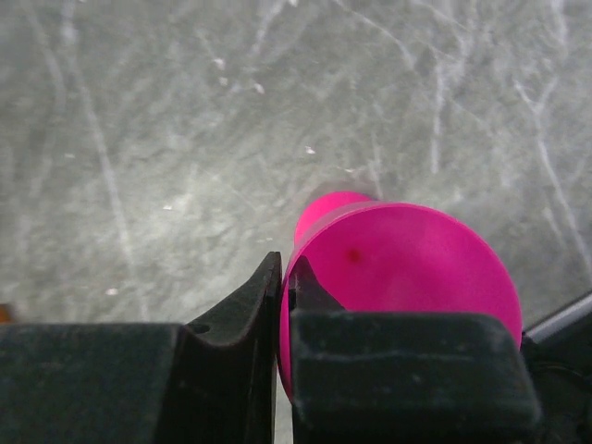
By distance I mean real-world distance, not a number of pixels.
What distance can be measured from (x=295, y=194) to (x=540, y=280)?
0.653 feet

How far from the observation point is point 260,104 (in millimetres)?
299

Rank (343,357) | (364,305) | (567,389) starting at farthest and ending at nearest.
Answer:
(567,389), (364,305), (343,357)

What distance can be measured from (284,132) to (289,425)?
0.25 meters

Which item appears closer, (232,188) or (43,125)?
(232,188)

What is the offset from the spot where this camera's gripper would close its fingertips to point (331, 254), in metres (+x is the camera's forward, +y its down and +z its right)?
(0.004, -0.002, 0.015)

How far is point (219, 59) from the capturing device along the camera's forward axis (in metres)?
0.30

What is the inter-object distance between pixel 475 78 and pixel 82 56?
334 mm

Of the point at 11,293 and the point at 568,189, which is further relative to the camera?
the point at 11,293

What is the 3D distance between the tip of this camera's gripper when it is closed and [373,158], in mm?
162

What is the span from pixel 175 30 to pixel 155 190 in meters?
0.14

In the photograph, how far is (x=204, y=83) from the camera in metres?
0.30

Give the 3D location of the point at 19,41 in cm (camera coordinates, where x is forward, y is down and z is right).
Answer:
(33.2, -16.4, -26.1)

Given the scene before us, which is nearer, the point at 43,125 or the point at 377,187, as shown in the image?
the point at 377,187

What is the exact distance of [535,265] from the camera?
10.71 inches

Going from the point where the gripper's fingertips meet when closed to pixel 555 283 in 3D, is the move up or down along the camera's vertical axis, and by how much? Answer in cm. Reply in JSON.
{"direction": "down", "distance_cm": 3.1}

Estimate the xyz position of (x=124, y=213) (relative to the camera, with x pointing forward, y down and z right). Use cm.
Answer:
(32.6, -0.6, -16.1)

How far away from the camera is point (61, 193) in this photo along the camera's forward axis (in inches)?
13.20

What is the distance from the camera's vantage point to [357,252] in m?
0.15

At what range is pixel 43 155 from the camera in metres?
0.34

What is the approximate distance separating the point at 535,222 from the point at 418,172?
9.3 centimetres

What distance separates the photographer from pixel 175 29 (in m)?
0.31

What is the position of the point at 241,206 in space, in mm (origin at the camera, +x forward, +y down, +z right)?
(307, -11, -51)

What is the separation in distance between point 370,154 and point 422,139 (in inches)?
1.61

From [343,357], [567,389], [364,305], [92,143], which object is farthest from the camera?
[92,143]

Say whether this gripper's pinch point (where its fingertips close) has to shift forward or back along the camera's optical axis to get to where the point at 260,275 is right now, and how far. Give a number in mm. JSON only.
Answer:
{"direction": "back", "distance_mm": 31}

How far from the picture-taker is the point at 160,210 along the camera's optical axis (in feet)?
1.05
